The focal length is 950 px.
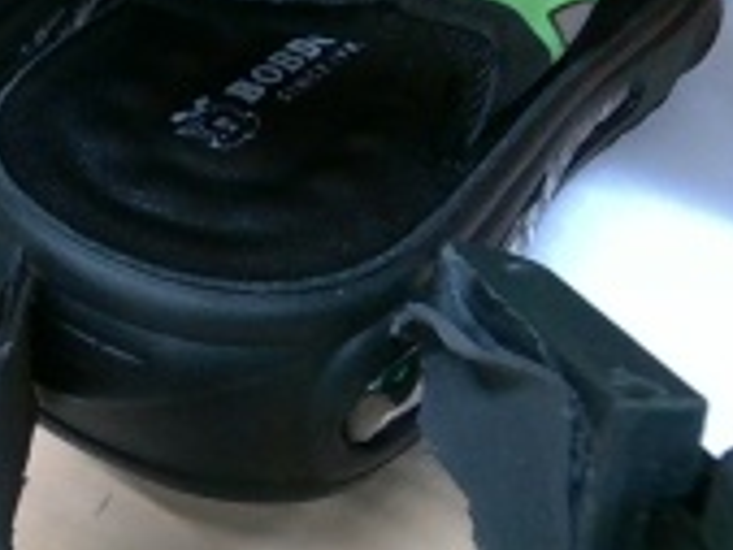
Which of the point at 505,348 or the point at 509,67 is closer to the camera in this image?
the point at 505,348

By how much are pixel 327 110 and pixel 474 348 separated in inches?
2.04

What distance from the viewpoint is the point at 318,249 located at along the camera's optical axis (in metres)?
0.098

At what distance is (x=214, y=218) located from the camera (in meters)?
0.112

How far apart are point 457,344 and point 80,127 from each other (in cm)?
5.9

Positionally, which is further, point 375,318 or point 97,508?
point 97,508

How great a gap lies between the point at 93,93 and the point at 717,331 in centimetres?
9.9

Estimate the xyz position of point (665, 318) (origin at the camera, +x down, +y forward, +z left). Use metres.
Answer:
(0.006, 0.156, -0.044)

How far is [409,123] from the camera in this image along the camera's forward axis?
0.131 metres

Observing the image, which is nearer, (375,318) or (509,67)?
(375,318)

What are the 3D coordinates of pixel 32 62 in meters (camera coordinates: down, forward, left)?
(-0.030, 0.126, 0.046)

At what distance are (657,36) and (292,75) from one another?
60mm

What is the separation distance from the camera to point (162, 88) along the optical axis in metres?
0.127

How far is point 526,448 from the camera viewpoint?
8.3 cm

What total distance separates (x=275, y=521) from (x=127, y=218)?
5.3 cm

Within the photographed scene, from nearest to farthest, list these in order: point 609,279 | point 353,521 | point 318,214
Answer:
point 318,214, point 353,521, point 609,279

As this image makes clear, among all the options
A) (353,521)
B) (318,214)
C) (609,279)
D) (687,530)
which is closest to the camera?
(687,530)

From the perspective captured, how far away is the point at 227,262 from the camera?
10.7 cm

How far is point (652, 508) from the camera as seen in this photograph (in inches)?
3.06

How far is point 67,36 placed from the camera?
5.17 inches

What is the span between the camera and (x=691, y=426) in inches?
2.98

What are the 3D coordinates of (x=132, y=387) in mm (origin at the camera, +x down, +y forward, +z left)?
(12, 100, 25)
